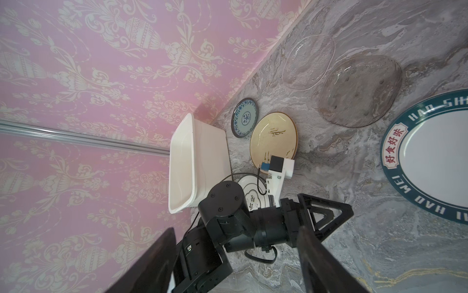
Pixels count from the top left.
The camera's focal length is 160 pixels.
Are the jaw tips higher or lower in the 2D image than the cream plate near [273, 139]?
lower
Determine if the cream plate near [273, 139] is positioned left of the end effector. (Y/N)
N
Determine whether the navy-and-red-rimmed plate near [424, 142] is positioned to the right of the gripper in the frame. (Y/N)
Y
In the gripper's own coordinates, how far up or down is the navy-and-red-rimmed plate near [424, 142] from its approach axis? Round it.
down 3cm
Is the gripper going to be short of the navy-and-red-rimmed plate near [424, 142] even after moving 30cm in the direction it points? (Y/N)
N
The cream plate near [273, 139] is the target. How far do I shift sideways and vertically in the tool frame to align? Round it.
right 12cm, down 13cm
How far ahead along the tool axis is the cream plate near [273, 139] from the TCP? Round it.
41cm
